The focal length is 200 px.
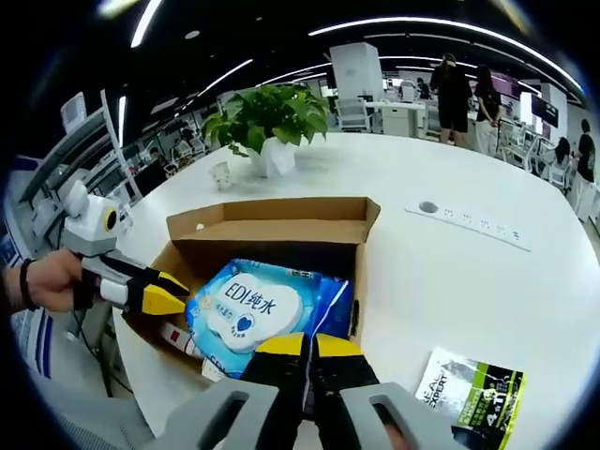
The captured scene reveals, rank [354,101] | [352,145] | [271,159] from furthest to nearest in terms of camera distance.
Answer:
1. [354,101]
2. [352,145]
3. [271,159]

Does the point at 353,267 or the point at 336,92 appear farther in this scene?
the point at 336,92

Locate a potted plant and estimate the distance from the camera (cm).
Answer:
[267,127], 45.5 cm

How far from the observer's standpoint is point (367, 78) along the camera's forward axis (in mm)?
3503

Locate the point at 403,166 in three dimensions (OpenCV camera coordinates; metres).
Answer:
(0.278, -0.218, 0.505)

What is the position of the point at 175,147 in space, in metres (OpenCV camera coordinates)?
(-3.640, -2.554, 4.098)

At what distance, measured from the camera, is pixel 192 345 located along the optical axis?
188 mm

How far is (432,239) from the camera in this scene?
0.28 m

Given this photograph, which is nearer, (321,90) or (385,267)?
(385,267)

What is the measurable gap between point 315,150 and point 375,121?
2.65 m

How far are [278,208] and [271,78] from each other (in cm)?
612.6

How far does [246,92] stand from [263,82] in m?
5.93

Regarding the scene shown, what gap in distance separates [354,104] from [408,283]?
10.332 feet

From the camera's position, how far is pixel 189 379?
17.8 centimetres

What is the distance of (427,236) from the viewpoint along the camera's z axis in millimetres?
289

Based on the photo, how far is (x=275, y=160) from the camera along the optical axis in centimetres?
55.6

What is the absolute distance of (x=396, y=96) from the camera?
141.80 inches

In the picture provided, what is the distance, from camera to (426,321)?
0.19m
